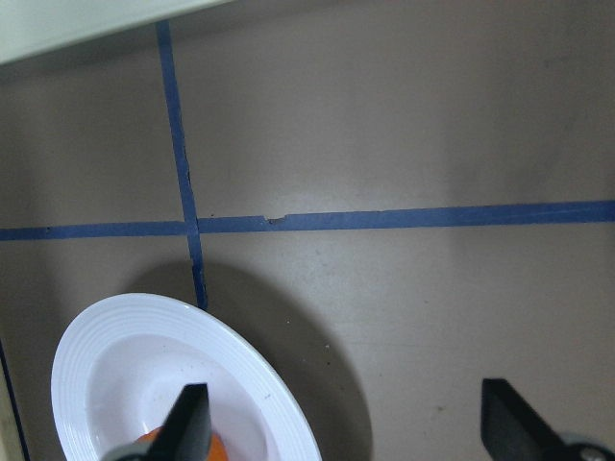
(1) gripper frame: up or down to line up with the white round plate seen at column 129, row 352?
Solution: In the tool frame, the vertical direction toward the white round plate seen at column 129, row 352 is down.
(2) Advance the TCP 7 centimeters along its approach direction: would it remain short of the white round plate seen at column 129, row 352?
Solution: yes
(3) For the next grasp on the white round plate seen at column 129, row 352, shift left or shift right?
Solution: For the white round plate seen at column 129, row 352, it's left.
